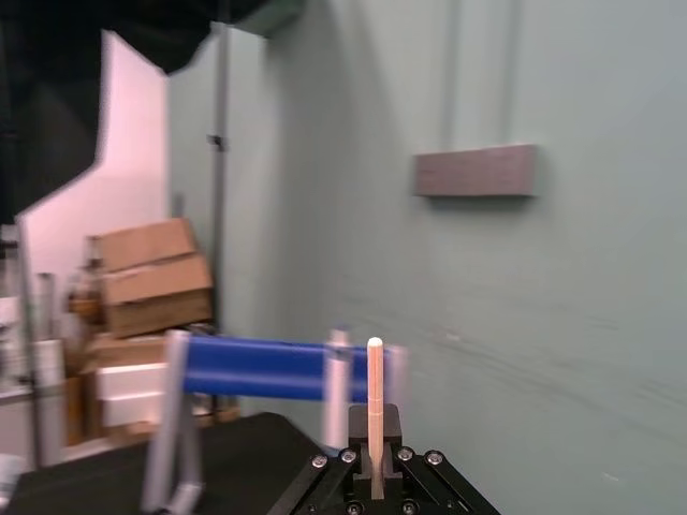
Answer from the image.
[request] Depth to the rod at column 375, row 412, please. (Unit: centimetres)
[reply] Roughly 14.9 centimetres from the viewpoint.
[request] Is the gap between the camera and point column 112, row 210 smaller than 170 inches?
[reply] Yes.
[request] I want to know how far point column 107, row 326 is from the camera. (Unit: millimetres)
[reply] 1956 millimetres, roughly.
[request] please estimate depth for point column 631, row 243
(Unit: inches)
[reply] It's 24.3 inches away.
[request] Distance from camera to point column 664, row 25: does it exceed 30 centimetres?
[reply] Yes.
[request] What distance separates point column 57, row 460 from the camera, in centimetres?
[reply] 114.4 centimetres, roughly.
